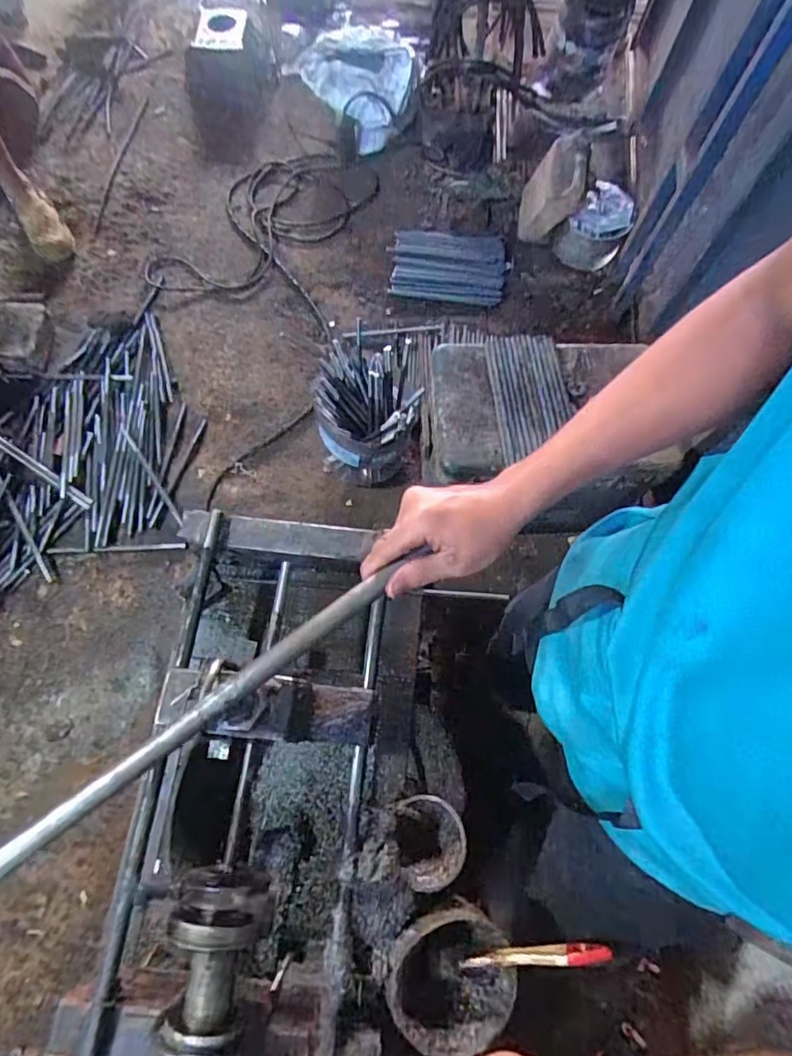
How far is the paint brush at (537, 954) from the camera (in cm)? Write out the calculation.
Opposite edges: (466, 959), (613, 957)
Real span across the view ≈ 14.3 cm
Span in pixels = √((613 − 466)² + (959 − 957)²) = 147 px
Focal length ≈ 550 px
Distance from the camera = focal length × real span ÷ span in pixels = 550 × 14.3 ÷ 147 = 53.5 cm
